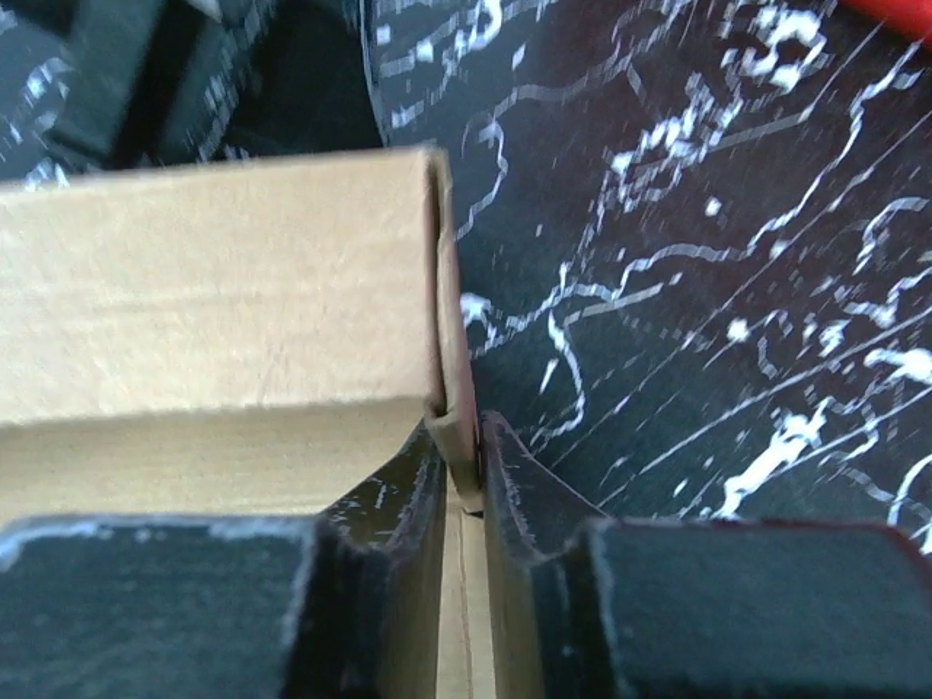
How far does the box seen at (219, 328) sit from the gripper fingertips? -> The gap is 69 mm.
